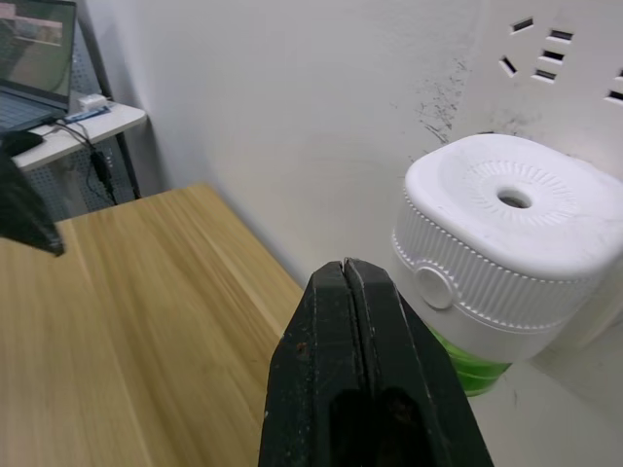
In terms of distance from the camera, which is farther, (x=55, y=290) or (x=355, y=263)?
(x=55, y=290)

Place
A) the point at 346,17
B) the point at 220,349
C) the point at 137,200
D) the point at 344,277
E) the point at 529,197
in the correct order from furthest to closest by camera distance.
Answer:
the point at 137,200, the point at 220,349, the point at 346,17, the point at 529,197, the point at 344,277

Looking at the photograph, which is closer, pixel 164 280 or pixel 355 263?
pixel 355 263

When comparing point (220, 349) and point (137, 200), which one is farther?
point (137, 200)

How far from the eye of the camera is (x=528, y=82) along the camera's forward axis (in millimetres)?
138

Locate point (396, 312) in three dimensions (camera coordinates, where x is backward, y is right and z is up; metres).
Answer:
(-0.072, 0.016, -0.015)

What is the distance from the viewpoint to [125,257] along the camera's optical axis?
0.49 meters

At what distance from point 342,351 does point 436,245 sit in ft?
0.18

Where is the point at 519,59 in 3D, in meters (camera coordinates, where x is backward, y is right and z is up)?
(-0.138, 0.077, 0.064)

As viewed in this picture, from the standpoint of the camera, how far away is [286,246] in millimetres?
522

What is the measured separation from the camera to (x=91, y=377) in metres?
0.36

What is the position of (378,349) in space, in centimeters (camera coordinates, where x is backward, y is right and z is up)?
(-6.4, 1.1, -2.0)

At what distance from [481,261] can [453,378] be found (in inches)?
1.67

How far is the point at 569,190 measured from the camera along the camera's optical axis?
0.11m

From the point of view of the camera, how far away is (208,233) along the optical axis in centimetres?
52.8

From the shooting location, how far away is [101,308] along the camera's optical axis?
0.42 meters

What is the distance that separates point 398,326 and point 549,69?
118 mm

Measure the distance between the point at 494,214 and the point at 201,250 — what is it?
443 mm

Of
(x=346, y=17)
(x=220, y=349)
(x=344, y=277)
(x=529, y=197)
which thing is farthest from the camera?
(x=220, y=349)

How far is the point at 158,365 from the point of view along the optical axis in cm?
36.6

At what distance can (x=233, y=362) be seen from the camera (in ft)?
1.22

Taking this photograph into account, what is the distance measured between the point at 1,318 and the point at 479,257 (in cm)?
49.7

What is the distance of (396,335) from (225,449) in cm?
30.3
